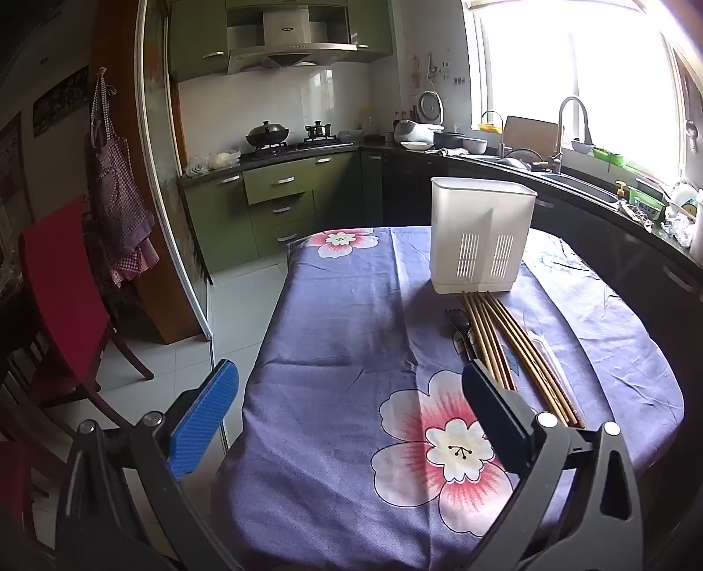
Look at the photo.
[request] Where in the image can you see the white slotted utensil holder?
[reply] (481, 235)
[request] I'm trying to tell which is farther from the camera, the spot at (227, 195) or the spot at (389, 487).
[reply] spot at (227, 195)
[request] Give a pixel on a purple flowered cloth, and its distance along the optical axis in centimeters.
[reply] (343, 334), 32.8cm
[request] depth from camera for the black fork seen at (462, 328)
I need it in centimeters. Digits only.
[reply] 31.5
